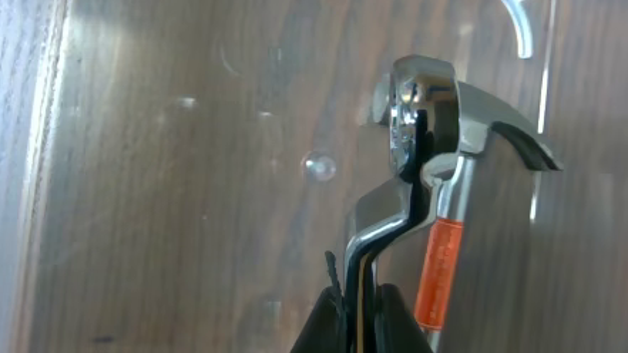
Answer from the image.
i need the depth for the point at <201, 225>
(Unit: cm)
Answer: 14.8 cm
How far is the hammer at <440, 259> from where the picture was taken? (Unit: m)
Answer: 0.158 m
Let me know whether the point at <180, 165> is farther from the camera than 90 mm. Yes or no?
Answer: yes
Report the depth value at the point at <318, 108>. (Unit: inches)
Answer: 6.0 in
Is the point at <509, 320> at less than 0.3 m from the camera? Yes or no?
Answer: yes
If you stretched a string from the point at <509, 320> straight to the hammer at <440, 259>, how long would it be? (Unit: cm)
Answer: 4.1 cm
